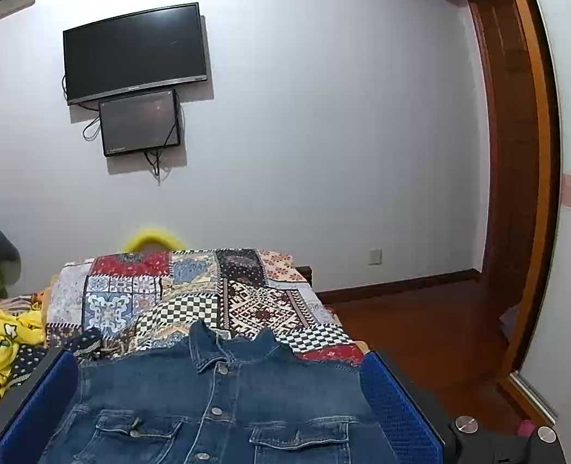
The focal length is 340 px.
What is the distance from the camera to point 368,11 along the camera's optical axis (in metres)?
1.570

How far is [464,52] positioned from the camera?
5.756 ft

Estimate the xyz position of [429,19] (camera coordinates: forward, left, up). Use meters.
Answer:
(1.652, -0.973, 1.322)

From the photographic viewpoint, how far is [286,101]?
1.609 metres

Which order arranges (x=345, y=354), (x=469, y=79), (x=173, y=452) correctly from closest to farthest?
(x=173, y=452) < (x=345, y=354) < (x=469, y=79)

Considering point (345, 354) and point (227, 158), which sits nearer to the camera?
point (345, 354)

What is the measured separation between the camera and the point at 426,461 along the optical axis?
2.62 inches

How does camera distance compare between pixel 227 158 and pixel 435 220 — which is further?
pixel 435 220

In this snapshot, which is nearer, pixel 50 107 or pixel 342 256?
pixel 50 107

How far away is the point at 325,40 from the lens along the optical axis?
1568 mm

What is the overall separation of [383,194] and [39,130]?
1.913 metres

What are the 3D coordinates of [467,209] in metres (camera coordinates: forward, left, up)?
(2.038, -1.251, 0.173)

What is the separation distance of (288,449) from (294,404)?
9.7cm

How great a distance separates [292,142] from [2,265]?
1801 millimetres

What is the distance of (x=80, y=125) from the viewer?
4.562 ft

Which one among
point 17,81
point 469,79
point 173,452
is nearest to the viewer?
point 173,452

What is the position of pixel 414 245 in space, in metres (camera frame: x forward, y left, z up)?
(2.011, -0.825, -0.070)

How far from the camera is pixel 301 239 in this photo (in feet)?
5.993

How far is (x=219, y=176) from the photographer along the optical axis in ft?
5.356

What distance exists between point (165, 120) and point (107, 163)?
0.379m

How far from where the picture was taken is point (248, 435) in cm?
38.9

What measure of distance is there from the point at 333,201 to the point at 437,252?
85.1cm

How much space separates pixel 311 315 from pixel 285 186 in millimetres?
1034
